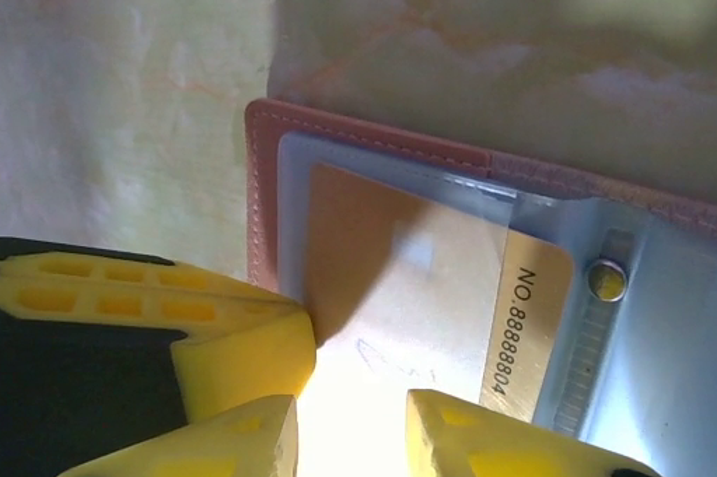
### What move do the gripper fingers need, in their own frame, to reach the card holder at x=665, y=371?
Looks like 5 centimetres right, 1 centimetre up and 0 centimetres back.

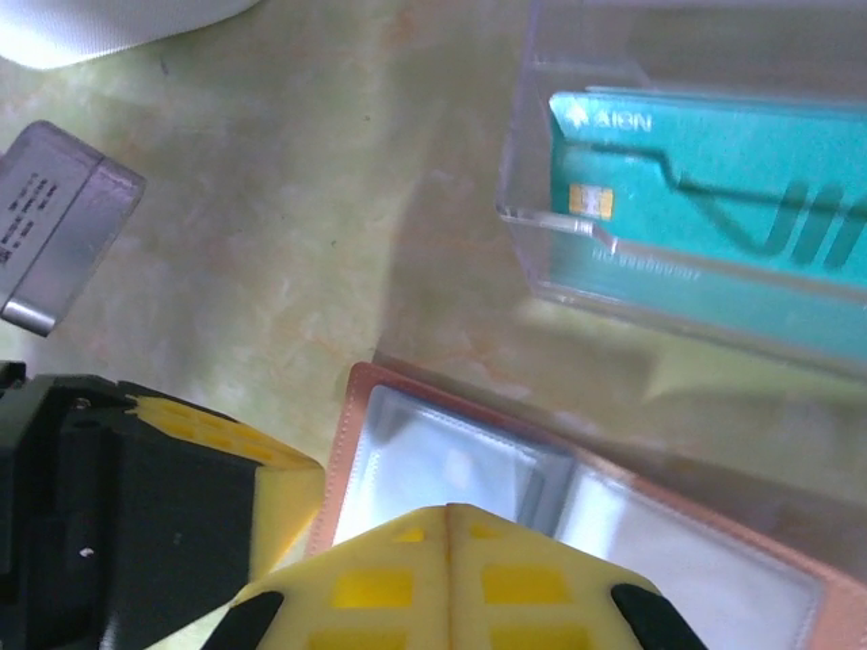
### What move do the gripper fingers need, in their own frame, to reach the teal credit card at x=753, y=183?
Looks like 6 centimetres right, 5 centimetres up and 4 centimetres forward.

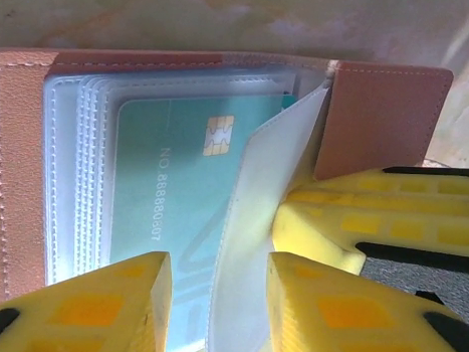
### What move do the gripper fingers need, in their own frame, to reach the teal credit card?
Looks like 1 centimetre left, 2 centimetres up and 1 centimetre forward.

